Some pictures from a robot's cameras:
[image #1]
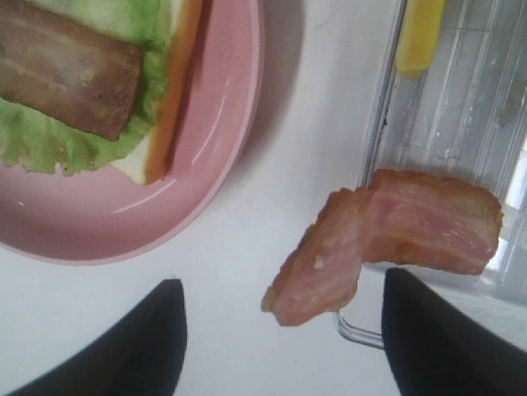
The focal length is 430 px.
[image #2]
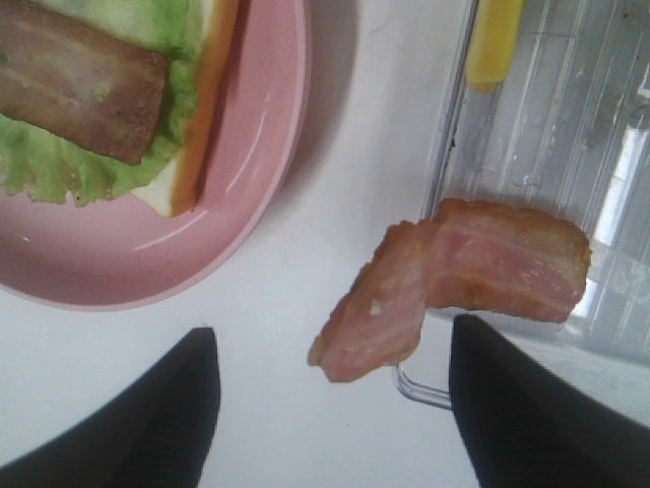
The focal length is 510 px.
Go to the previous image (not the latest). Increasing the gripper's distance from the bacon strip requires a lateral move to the right.
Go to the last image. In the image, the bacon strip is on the left.
